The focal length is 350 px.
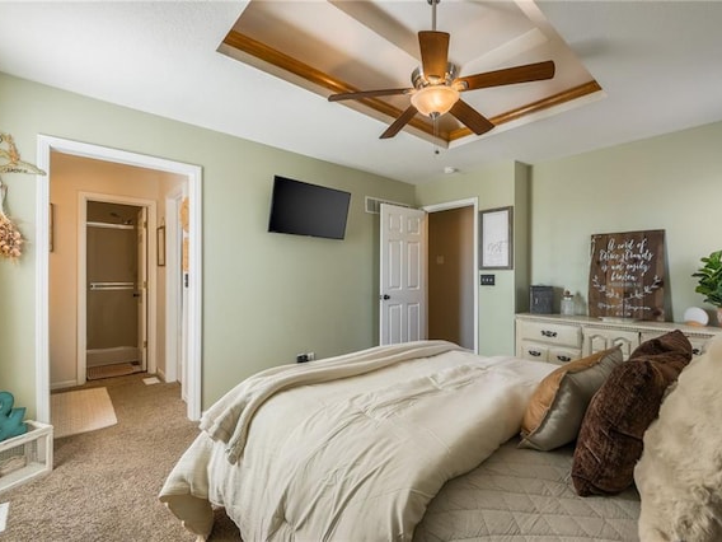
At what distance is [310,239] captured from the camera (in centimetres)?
367

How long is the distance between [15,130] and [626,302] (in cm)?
476

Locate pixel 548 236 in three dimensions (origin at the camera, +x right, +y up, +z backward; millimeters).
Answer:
(1996, 371, -3712)

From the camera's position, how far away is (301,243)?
3.60 m

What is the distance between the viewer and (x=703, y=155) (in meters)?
2.78

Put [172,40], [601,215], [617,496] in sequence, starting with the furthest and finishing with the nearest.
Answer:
[601,215], [172,40], [617,496]

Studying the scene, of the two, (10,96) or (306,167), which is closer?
(10,96)

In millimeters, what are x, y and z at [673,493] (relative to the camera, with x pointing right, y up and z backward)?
(647, -459, -718)

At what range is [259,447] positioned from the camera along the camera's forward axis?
1.34 meters

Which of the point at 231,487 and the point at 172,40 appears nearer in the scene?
the point at 231,487

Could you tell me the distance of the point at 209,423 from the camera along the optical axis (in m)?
1.50

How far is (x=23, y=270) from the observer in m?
2.28

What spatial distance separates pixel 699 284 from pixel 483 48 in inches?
96.0

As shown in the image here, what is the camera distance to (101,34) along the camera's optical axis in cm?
185

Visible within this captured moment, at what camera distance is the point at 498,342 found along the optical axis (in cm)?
376

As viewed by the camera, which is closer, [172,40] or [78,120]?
[172,40]

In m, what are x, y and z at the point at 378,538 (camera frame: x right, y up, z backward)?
(0.04, -0.67, -0.88)

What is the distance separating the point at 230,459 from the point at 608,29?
8.54 ft

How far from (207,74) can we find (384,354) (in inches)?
79.3

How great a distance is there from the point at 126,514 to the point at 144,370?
3.03 meters

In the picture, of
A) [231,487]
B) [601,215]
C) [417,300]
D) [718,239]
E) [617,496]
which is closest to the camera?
[617,496]

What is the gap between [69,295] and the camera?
12.7 ft

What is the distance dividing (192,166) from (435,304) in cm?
403
